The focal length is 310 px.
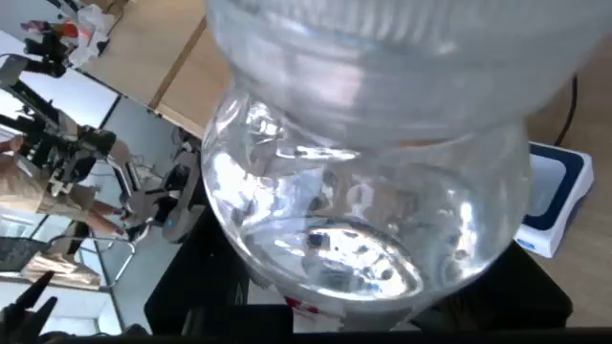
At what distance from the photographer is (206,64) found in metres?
0.73

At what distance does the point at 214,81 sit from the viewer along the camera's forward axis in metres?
0.76

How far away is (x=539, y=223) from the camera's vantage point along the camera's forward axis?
34.0 centimetres

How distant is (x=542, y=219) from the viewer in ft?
1.11

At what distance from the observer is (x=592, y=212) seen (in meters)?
0.36

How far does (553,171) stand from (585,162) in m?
0.04

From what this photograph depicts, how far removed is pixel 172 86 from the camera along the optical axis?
70.3 cm

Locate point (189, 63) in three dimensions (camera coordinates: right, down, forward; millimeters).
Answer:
(-263, -244, 709)

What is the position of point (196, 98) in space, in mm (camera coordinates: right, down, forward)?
(-260, -171, 747)

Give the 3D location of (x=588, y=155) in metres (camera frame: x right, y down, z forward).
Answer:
(0.327, -0.017, 0.354)

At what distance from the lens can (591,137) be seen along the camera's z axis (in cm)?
38.7

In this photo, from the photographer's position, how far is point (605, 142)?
1.233 ft

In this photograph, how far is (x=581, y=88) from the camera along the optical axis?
41.2 centimetres

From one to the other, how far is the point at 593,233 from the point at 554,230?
6.2 cm
